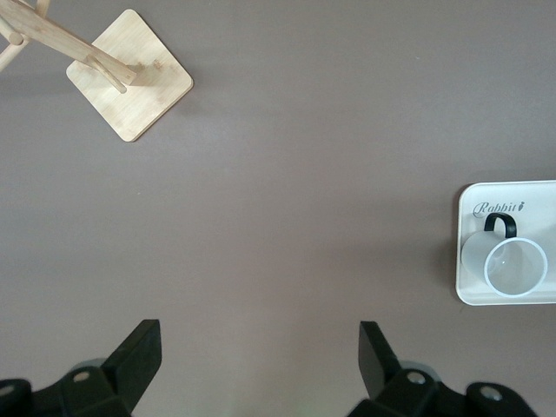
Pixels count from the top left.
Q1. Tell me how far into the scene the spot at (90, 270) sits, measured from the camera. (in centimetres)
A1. Its depth is about 62.8 centimetres.

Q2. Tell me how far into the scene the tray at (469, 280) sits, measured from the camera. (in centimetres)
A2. Its depth is about 60.0 centimetres.

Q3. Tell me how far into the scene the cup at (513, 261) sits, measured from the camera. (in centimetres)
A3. Its depth is about 57.1 centimetres.

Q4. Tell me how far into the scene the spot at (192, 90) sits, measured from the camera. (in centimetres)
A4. Its depth is about 57.7 centimetres.

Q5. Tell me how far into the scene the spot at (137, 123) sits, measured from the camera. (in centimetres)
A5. Its depth is about 57.9 centimetres.

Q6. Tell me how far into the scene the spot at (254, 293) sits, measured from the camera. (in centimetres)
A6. Its depth is about 62.3 centimetres.

